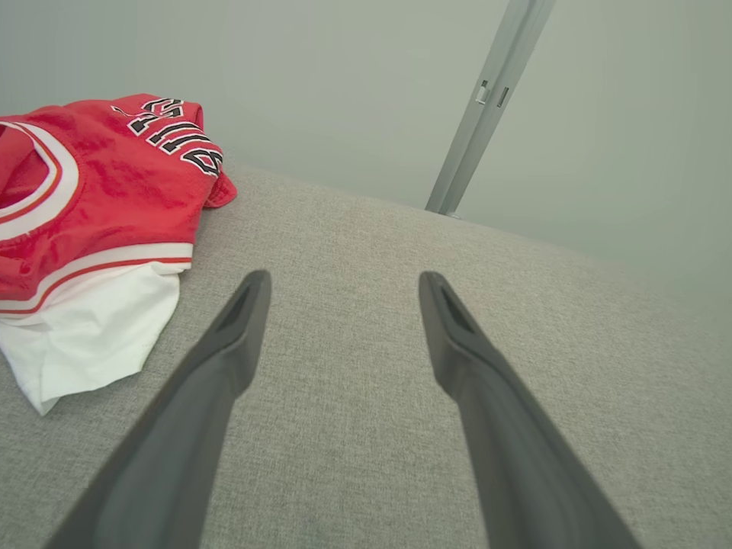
Input: What's the extra depth of point [294, 351] beyond point [492, 454]? Answer in a sentence.
Output: The depth of point [294, 351] minus the depth of point [492, 454] comes out to 163 mm.
Input: Could you work out the distance between point [294, 351] and point [467, 508]? Tell me briefly.
Output: distance from point [294, 351] to point [467, 508] is roughly 123 mm
Input: camera to point [654, 311] distance pls
Tell me briefly.
Output: The scene depth at point [654, 311] is 413 mm.
Input: How far off is point [341, 279] from whoever took this picture? Tell me briefly.
Output: Along the camera's viewing axis, point [341, 279] is 295 mm out.
Input: Answer this for the image: point [383, 101] closer to the camera than point [467, 508]? (yes/no)
Output: no
Input: How far off is point [207, 96] from whoever took this picture? Tell me briefly.
Output: The photo places point [207, 96] at a depth of 657 mm.
Input: How far is point [383, 101] away from point [207, 96]? Answer in a sentence.
Output: The actual distance between point [383, 101] and point [207, 96] is close to 326 mm.
